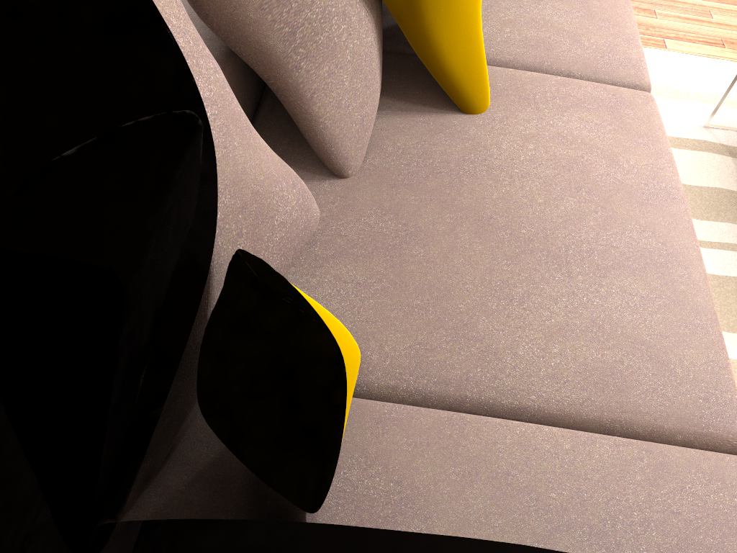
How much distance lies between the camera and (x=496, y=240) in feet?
3.99

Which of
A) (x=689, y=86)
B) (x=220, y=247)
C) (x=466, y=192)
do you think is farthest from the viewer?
(x=689, y=86)

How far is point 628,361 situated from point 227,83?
0.81 metres

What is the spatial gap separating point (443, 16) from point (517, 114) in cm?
30

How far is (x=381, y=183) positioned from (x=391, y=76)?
0.39 metres

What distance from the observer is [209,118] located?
870mm

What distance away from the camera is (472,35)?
1399 millimetres

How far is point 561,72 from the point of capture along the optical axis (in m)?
1.66

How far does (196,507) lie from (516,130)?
102cm

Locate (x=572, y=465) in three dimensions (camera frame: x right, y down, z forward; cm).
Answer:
(31, 29, 97)

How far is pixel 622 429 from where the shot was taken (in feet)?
3.40

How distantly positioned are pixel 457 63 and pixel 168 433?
0.96 metres

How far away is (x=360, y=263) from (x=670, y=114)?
1917 mm

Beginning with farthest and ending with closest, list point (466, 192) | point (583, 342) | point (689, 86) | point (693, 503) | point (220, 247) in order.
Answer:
1. point (689, 86)
2. point (466, 192)
3. point (583, 342)
4. point (693, 503)
5. point (220, 247)

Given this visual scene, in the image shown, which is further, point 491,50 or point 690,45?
point 690,45

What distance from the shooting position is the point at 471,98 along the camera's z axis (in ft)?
4.71

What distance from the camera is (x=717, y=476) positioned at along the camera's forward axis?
98 centimetres

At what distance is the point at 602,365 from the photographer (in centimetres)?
109

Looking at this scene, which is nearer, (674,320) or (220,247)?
(220,247)

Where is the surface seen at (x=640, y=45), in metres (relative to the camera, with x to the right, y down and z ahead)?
(0.76, -0.65, 1.79)

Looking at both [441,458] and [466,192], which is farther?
[466,192]

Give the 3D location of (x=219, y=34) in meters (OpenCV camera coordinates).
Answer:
(-0.25, -0.41, 1.09)

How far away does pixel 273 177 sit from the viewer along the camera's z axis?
1.02 m
